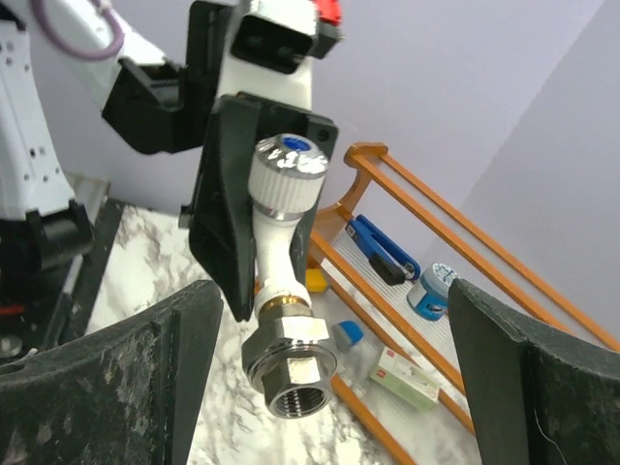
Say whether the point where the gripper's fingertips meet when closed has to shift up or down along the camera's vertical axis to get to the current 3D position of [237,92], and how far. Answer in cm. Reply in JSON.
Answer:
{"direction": "up", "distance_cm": 10.2}

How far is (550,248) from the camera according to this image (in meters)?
0.762

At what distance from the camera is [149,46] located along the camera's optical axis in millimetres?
380

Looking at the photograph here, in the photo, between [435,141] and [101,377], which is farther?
[435,141]

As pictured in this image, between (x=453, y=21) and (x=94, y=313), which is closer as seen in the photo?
(x=94, y=313)

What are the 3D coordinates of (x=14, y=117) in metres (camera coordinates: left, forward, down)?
(0.299, 0.452, -0.117)

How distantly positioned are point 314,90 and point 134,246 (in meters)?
0.413

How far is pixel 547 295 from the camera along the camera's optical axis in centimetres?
56.6

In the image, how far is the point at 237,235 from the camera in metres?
0.227

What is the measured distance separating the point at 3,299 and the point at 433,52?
0.766m

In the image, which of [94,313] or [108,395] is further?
[94,313]

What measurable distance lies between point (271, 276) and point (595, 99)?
81.1 centimetres

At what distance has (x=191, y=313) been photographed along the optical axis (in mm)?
126

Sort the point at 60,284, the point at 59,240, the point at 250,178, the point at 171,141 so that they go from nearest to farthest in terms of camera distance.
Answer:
1. the point at 250,178
2. the point at 171,141
3. the point at 59,240
4. the point at 60,284

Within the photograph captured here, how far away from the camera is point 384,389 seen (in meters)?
0.692

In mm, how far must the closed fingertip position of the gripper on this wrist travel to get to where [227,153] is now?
119

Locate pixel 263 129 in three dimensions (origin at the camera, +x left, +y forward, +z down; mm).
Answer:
(27, 253, -61)

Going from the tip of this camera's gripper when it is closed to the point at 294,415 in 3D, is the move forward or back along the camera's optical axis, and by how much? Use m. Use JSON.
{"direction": "forward", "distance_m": 0.019}

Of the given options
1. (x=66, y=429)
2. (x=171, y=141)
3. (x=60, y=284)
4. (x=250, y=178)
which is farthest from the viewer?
(x=60, y=284)

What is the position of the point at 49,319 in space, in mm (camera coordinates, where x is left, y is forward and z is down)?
(325, 553, 109)

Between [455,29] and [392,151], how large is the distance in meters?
0.257

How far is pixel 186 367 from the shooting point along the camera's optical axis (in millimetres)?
122

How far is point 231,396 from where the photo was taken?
0.577 metres

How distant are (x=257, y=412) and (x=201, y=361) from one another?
0.486 meters

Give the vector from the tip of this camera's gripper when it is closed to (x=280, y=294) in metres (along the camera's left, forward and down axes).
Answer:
(0.021, 0.044, 0.009)

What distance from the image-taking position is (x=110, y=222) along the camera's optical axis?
743mm

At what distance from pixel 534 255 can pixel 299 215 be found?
0.725 metres
